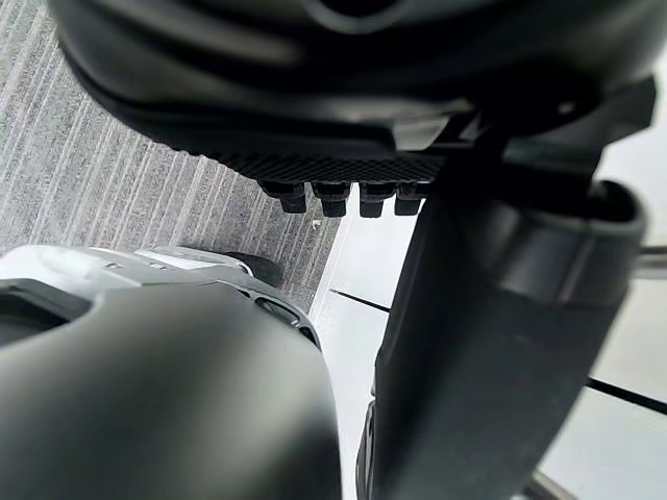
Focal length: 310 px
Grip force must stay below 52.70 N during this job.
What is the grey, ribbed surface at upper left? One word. Carpet
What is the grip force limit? 52.70 N
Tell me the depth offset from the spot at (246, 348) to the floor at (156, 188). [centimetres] ~47.5 cm.
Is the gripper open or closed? Can't tell from this view
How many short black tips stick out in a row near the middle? There are four short black tips.
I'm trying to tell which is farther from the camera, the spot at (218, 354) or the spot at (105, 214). The spot at (105, 214).
